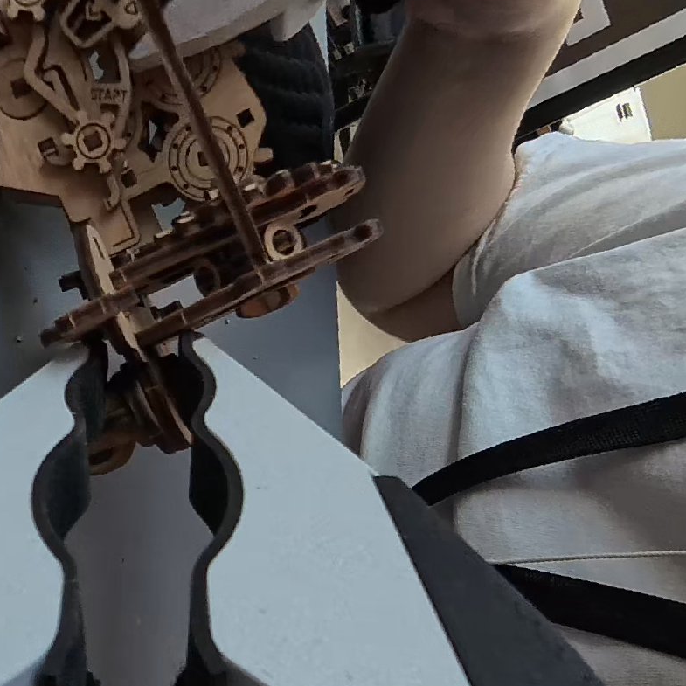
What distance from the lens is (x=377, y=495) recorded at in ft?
0.31

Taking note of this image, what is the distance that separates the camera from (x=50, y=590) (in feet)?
0.23

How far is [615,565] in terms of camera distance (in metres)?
0.27

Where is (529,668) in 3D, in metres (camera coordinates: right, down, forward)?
(0.017, 0.033, 0.075)

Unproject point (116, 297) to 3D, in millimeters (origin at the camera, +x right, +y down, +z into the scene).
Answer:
(-40, -8, 117)

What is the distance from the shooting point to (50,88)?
0.13 meters

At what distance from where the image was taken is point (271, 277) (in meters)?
0.13

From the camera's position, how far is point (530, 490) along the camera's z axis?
11.36 inches

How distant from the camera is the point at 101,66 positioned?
0.13 meters

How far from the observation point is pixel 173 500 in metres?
0.20

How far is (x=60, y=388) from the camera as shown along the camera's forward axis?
105 mm
